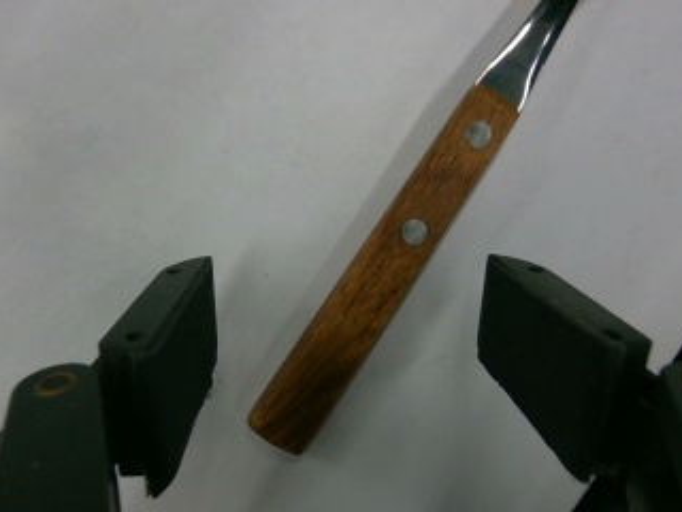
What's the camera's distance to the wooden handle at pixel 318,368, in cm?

Around 11.2 cm.

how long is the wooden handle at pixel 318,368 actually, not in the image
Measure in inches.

Around 3.9 in.

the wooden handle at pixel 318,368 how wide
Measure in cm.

Around 1.5 cm.

